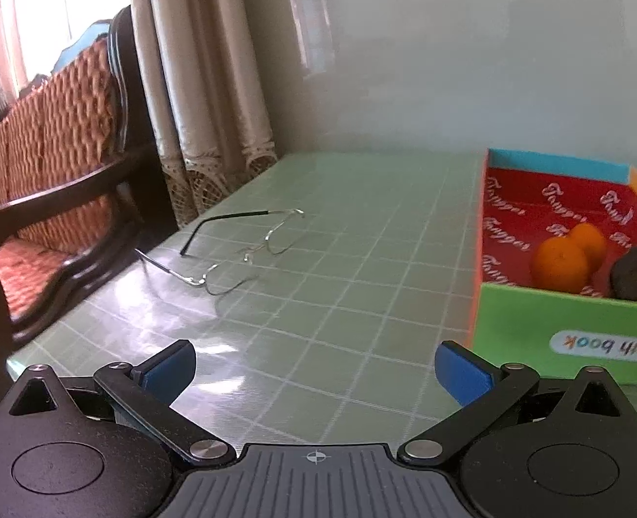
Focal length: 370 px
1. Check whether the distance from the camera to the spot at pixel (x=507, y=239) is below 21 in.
yes
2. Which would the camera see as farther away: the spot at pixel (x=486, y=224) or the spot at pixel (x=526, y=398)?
the spot at pixel (x=486, y=224)
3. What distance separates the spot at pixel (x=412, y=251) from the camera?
11.9 in
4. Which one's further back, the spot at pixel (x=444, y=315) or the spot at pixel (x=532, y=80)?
the spot at pixel (x=532, y=80)
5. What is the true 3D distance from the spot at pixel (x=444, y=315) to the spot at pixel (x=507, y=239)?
4.5 in
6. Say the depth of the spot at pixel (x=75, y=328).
10.6 in
